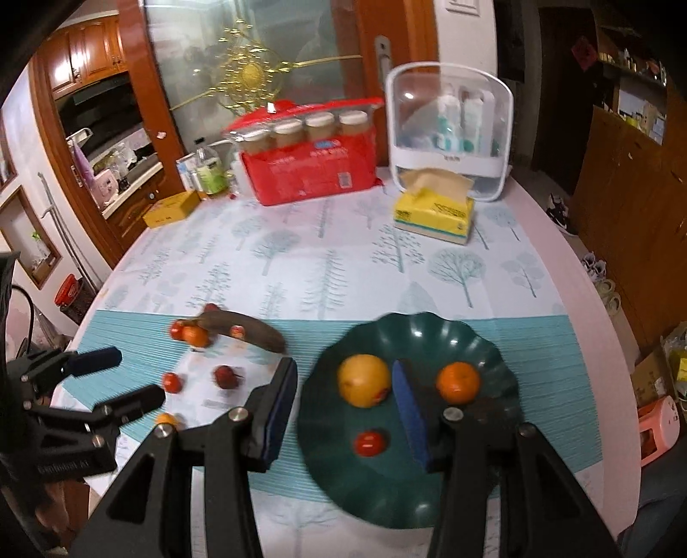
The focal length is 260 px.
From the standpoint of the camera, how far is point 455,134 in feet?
1.389

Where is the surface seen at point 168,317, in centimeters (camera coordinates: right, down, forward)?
(-31.4, 3.9, 39.3)

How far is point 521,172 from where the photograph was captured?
216.1cm

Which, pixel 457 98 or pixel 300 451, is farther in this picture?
pixel 457 98

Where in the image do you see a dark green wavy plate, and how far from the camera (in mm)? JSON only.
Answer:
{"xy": [487, 347], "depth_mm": 264}

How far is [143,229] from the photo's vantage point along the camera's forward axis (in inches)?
50.83

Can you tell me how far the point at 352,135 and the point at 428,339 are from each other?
0.417 metres

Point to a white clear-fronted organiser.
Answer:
(451,128)

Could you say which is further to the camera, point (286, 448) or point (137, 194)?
point (137, 194)

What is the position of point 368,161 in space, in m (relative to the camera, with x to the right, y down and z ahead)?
(0.051, -0.292, 0.518)

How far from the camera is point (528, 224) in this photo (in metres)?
0.437

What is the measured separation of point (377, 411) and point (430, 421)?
20.2 centimetres

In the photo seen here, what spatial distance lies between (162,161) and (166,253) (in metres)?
0.431

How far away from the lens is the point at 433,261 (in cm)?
39.8

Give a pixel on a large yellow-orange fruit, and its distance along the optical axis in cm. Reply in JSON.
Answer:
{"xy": [363, 379], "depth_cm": 23.9}

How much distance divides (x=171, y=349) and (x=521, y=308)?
0.535 metres

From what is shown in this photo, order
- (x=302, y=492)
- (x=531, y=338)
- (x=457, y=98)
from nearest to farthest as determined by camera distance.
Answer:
(x=302, y=492) → (x=531, y=338) → (x=457, y=98)

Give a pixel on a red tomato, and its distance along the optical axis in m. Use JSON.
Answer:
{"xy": [369, 443], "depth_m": 0.217}

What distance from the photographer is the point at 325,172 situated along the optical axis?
1.706 ft

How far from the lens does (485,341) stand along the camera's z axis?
0.882 ft

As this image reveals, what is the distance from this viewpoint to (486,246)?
40.8 centimetres

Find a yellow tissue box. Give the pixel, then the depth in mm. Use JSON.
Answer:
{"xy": [434, 210], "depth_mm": 401}
